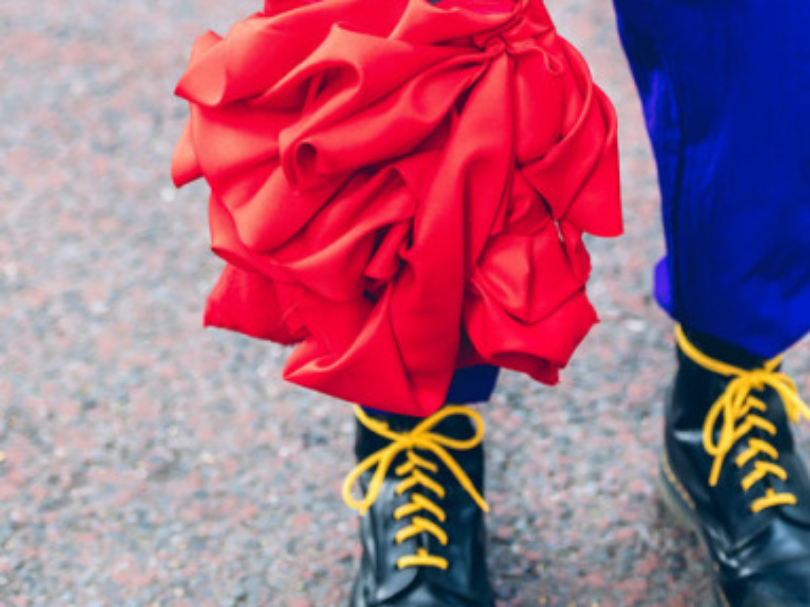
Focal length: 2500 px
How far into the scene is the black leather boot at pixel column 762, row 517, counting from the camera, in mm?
Looks like 1869 millimetres.
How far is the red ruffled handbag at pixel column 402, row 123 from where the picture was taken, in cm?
Estimated at 149.9 centimetres.
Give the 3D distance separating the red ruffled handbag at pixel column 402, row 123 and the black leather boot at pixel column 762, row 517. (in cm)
They're about 54.3 centimetres apart.
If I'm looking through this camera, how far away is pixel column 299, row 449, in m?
2.027 metres, roughly.
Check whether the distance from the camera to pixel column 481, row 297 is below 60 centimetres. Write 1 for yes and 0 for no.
0
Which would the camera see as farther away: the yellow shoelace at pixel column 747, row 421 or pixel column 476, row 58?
Looks like the yellow shoelace at pixel column 747, row 421.
